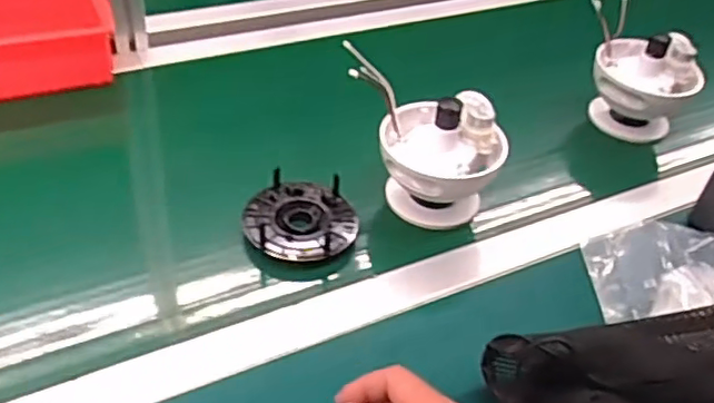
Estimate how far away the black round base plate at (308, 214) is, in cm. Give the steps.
Opposite edges: (242, 219), (359, 219)
Physical size ≈ 10.6 cm
Size in the image = 359 - 242 = 117 px
Focal length ≈ 680 px
Depth = focal length × physical size / size in the image = 680 × 10.6 / 117 = 61.6 cm
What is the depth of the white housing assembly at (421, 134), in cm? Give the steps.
Opposite edges: (352, 43), (405, 222)
Physical size ≈ 17.4 cm
Size in the image = √((405 - 352)² + (222 - 43)²) = 187 px
Depth = focal length × physical size / size in the image = 680 × 17.4 / 187 = 63.3 cm
